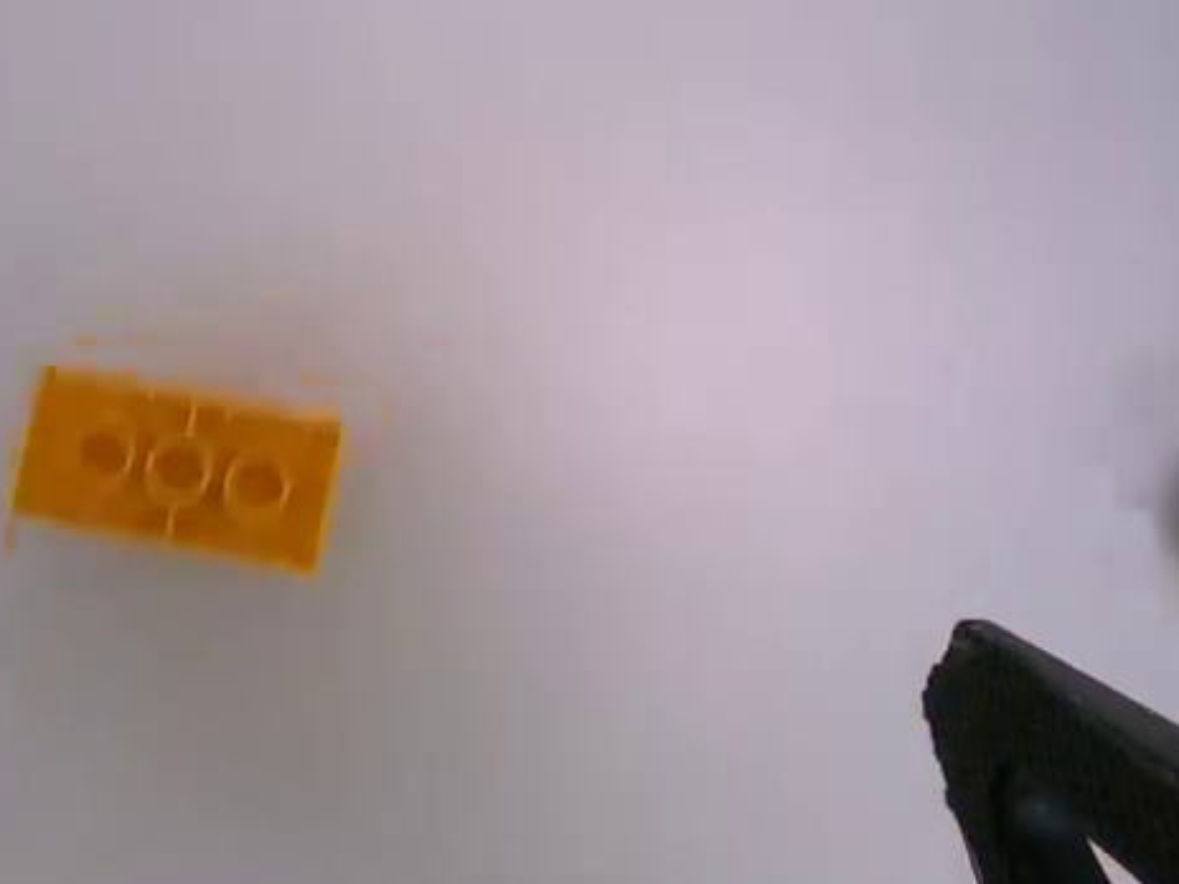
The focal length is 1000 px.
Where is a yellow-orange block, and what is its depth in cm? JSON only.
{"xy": [125, 458], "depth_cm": 19.8}
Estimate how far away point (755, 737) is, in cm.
21.7
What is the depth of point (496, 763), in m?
0.217
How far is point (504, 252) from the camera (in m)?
0.220
